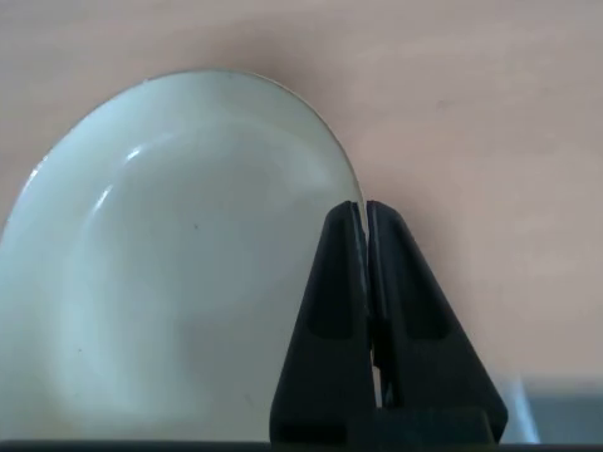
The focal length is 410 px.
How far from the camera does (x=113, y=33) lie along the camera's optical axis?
0.23 m

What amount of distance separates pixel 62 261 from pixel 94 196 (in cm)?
2.9

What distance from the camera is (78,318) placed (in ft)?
0.54

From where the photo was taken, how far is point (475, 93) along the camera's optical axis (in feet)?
0.57

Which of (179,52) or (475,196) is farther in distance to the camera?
(179,52)

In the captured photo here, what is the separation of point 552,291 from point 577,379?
0.03m

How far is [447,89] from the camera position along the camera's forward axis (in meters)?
0.18

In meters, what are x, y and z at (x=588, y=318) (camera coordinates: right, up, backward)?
(0.099, -0.032, -0.134)

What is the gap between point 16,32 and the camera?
0.815 ft

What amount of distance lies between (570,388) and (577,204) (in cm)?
6.7

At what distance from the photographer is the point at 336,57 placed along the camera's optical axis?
19.5 cm

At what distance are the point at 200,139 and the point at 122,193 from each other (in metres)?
0.04

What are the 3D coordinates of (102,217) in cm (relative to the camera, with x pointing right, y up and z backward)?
(-8.2, 0.3, -17.7)

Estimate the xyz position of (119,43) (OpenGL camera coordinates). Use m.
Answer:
(-0.097, 0.098, -0.228)

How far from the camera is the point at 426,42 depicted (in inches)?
7.38

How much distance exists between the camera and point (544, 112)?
16.3 cm

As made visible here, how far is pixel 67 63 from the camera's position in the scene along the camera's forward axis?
0.757 ft

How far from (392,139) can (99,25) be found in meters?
0.18

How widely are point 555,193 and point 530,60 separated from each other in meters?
0.06

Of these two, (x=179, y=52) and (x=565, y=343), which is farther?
(x=179, y=52)
